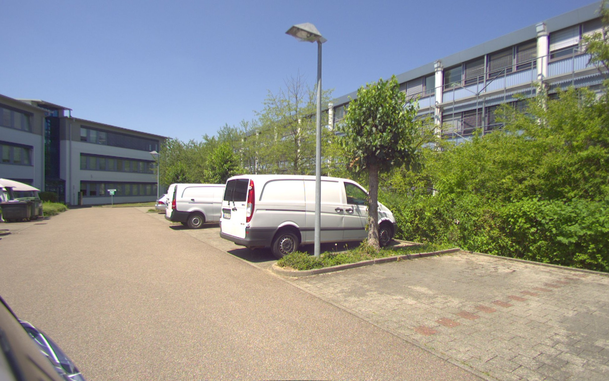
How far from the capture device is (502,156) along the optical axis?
324 inches

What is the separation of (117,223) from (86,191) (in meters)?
26.9

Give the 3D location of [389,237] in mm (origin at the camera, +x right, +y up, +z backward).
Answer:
(2541, -1318, -8947)

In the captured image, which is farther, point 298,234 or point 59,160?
point 59,160

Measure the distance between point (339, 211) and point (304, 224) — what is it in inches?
42.9

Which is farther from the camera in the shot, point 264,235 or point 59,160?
point 59,160

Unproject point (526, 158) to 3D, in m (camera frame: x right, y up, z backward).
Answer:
(5.34, 0.72, -7.46)

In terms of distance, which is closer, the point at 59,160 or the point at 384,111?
the point at 384,111

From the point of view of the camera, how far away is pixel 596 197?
7.12 meters

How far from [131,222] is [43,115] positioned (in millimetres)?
25444

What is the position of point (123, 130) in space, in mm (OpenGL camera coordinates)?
(-23418, 7615, -42042)

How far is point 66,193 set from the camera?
35.9 meters

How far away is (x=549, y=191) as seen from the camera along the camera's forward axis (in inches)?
314

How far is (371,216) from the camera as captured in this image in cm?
847

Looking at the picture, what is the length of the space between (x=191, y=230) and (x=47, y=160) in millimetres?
31893

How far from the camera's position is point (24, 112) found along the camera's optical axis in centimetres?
3043

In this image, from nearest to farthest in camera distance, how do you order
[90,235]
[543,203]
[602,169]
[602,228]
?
[602,228]
[543,203]
[602,169]
[90,235]

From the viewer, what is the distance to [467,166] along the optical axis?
9875mm

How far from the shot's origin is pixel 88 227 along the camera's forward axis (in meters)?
14.9

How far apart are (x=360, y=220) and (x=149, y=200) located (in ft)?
151

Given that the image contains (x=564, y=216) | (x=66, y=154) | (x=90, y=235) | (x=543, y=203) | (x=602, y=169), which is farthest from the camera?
(x=66, y=154)

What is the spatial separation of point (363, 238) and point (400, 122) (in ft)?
10.4

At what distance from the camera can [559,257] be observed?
21.6 feet
